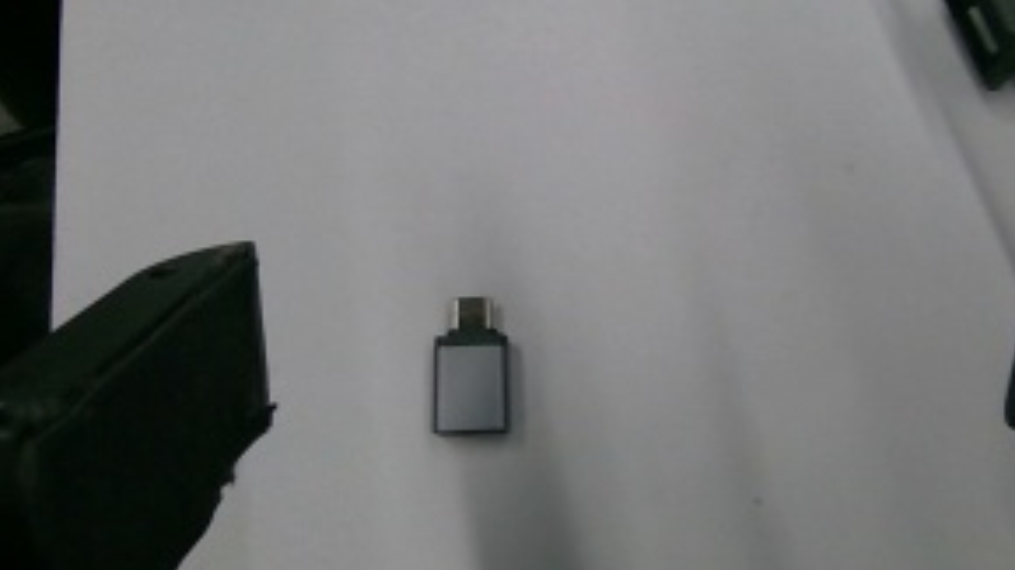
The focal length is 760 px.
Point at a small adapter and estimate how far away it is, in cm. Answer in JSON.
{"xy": [470, 375], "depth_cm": 14.5}
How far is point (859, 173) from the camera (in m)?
0.166
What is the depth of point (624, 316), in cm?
15.6
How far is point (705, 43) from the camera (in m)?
0.180
